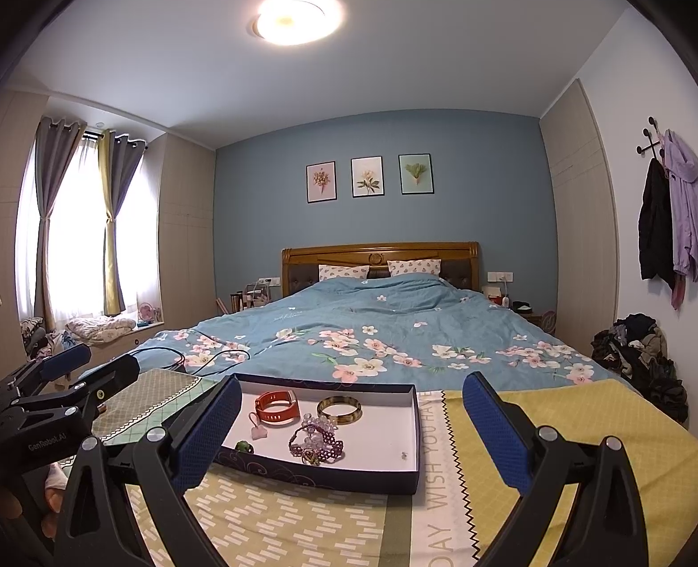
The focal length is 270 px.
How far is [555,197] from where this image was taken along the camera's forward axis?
1.97m

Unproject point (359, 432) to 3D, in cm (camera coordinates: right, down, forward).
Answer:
(1.2, 18.4, 30.2)

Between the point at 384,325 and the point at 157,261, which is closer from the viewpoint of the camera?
the point at 384,325

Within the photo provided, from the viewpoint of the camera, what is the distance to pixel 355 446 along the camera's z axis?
27.5cm

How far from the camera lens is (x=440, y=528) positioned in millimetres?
143

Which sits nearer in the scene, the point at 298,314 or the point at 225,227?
the point at 298,314

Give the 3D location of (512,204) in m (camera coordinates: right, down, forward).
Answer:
(1.504, -0.752, 2.134)

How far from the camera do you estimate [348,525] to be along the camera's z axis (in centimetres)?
15.9

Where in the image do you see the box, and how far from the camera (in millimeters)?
[314, 475], 204 millimeters

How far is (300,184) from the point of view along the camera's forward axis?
2601mm

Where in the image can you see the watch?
(277, 408)

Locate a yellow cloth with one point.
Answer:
(572, 417)

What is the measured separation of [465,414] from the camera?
31.6 cm

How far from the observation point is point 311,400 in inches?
15.23

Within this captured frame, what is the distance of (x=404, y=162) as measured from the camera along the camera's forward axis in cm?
234.7

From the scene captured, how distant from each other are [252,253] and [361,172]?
139.1 cm

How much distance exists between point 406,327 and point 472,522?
1.02m

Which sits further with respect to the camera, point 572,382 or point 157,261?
point 157,261

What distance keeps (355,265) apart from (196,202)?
1.90 m

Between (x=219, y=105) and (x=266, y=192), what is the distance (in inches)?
42.80
